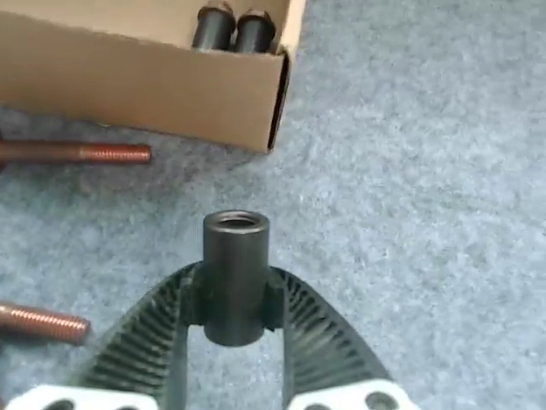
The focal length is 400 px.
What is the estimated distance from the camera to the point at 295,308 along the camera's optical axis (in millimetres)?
104

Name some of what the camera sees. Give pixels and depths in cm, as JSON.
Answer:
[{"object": "black sleeve", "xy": [235, 257], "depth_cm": 10.6}, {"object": "cardboard box", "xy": [136, 81], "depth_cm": 15.1}]

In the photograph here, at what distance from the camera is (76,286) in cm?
15.7

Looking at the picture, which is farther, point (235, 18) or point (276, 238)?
point (235, 18)

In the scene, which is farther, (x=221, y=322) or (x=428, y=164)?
(x=428, y=164)

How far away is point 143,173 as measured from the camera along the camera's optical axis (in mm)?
180

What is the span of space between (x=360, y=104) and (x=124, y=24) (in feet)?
0.434

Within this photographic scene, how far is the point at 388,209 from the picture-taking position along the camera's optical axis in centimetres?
18.5

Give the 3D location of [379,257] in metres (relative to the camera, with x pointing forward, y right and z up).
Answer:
(0.175, 0.047, -0.023)

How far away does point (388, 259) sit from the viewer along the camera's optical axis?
0.575ft

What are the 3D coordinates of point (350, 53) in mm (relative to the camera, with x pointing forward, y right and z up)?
(221, 43, 84)

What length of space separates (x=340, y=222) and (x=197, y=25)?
0.133 meters

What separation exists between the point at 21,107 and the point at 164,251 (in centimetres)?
9.8

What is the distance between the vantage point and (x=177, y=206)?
0.175 metres

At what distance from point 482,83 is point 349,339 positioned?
0.189 meters

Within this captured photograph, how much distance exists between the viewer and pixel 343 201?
18.4 cm

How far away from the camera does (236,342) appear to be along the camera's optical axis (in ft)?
0.367

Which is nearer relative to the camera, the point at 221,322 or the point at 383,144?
the point at 221,322
